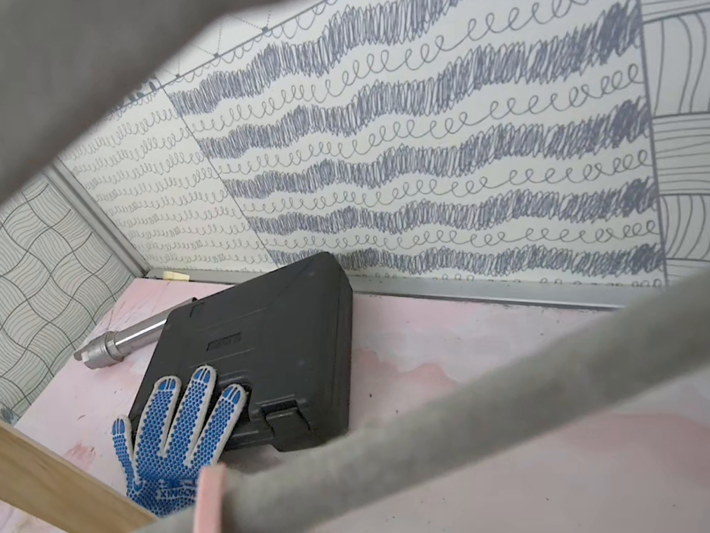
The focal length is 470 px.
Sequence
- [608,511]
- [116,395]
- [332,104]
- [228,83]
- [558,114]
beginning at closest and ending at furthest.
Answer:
[608,511], [558,114], [332,104], [228,83], [116,395]

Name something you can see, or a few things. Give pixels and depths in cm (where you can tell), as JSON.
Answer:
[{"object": "hanger bar", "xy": [525, 393]}, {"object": "case", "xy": [279, 341], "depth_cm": 43.1}]

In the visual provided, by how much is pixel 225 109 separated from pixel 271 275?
0.559 feet

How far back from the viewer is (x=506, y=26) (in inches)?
13.17

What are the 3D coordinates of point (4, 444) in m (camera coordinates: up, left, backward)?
(-0.081, 0.170, -0.192)

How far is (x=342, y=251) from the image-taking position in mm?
568

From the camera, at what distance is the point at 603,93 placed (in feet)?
1.120

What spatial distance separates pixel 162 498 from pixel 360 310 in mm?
271

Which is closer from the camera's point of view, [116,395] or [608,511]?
[608,511]

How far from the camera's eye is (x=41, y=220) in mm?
741

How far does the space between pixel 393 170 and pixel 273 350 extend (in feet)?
0.611

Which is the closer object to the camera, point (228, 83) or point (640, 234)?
point (640, 234)

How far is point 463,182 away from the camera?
430 millimetres

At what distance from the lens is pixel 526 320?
0.427 metres

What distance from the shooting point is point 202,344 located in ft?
1.564

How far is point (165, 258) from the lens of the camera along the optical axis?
2.678 ft

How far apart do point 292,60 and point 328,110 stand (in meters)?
0.050

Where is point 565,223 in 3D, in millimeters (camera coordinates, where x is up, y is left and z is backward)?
(29, -155, -417)
